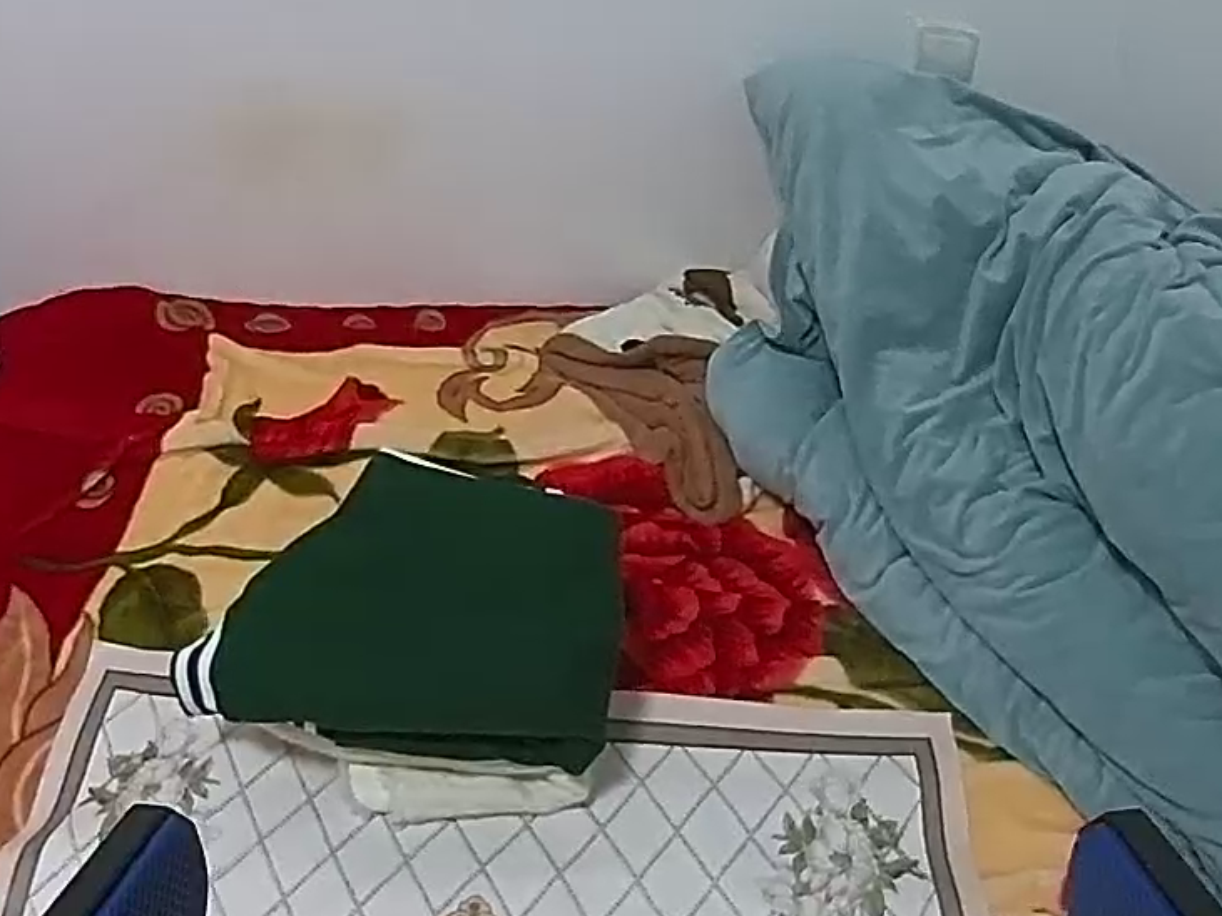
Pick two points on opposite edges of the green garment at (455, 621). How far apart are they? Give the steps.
Real size ≈ 42.1 cm
Edge pixels: (252, 578), (617, 656)
Apparent size = √((617 - 252)² + (656 - 578)²) = 373 px
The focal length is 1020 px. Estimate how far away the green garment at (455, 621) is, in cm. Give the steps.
Distance from the camera = focal length · real size / apparent size = 1020 · 42.1 / 373 = 115.1 cm
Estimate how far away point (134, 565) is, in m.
1.22
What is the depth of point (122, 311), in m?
1.49
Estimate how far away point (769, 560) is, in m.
1.32
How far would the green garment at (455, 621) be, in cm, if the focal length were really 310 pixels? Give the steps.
Distance from the camera = focal length · real size / apparent size = 310 · 42.1 / 373 = 35.0 cm
